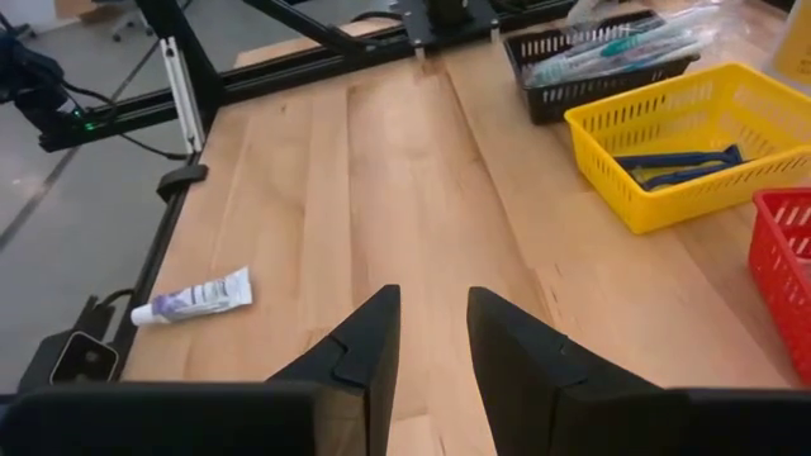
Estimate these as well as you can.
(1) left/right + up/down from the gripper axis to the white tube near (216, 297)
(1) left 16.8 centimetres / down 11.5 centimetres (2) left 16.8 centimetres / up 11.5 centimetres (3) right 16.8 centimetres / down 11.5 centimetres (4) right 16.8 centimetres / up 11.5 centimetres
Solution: 1
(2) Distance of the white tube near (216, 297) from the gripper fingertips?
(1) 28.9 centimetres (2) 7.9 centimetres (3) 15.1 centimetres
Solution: 1
